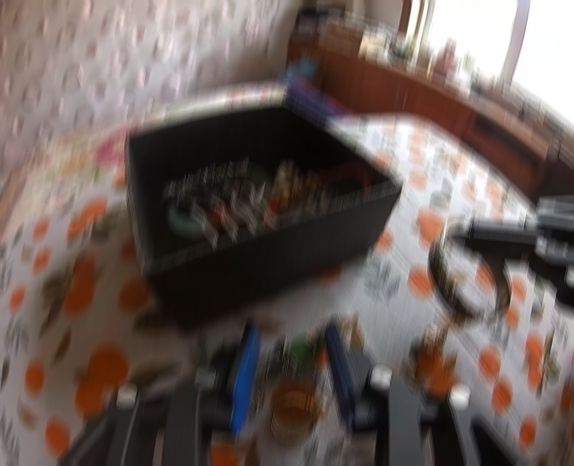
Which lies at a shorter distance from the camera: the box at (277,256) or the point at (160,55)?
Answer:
the box at (277,256)
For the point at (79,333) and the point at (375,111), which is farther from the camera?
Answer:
the point at (375,111)
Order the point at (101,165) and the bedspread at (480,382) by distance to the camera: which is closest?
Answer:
the bedspread at (480,382)
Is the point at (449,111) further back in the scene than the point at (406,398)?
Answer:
yes
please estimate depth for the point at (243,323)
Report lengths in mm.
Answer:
128 millimeters
